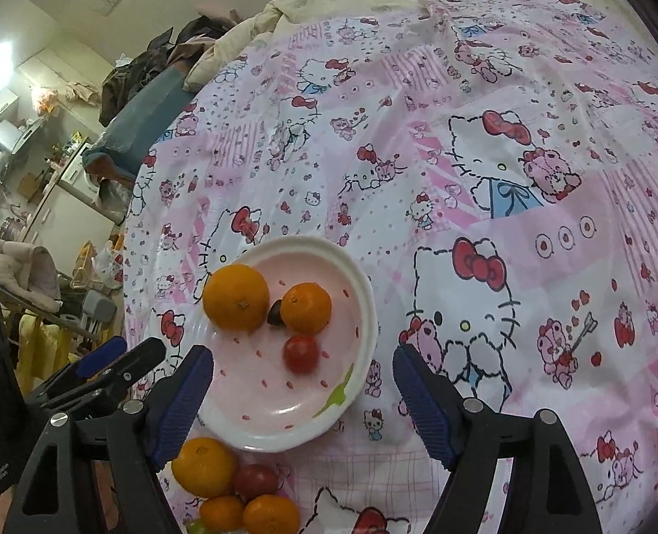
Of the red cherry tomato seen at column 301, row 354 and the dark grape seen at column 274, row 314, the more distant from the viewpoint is the dark grape.
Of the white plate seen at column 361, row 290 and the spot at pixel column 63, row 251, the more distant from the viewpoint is the spot at pixel column 63, row 251.
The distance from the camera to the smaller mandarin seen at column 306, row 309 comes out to nine inches.
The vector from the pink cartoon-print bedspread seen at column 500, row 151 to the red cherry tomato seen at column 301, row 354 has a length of ten inches.
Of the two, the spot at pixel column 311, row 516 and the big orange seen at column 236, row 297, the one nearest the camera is the spot at pixel column 311, row 516.
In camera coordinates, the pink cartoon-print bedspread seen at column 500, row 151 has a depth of eight inches.
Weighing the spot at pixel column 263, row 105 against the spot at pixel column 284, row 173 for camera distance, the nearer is the spot at pixel column 284, row 173.
